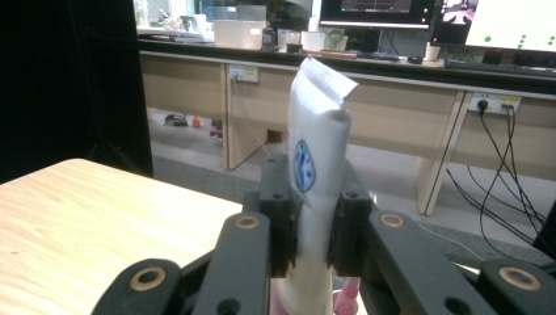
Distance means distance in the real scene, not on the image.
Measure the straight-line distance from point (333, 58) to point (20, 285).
36.1 inches
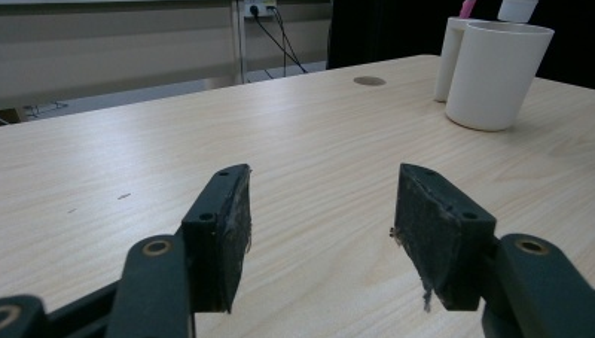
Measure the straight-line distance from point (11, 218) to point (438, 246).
10.2 inches
